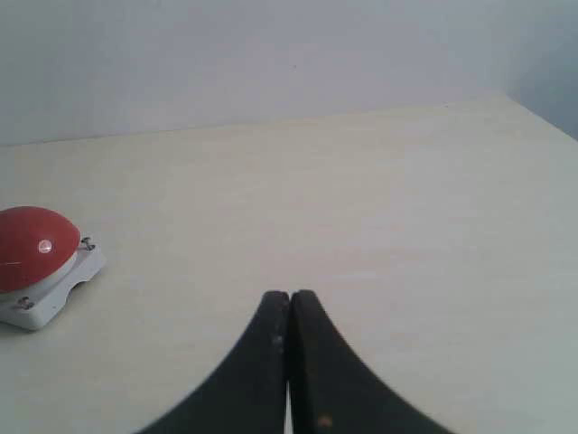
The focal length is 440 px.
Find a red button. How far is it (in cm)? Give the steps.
Location: (32, 239)
Opposite edges: (51, 210), (51, 321)
Apparent span = 321 - 210 = 111 px
Real span ≈ 9.0 cm
Distance from the camera = focal length × real span / apparent span = 440 × 9.0 / 111 = 35.7 cm
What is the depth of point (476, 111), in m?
0.669
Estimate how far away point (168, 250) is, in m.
0.429
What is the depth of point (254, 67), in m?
0.634
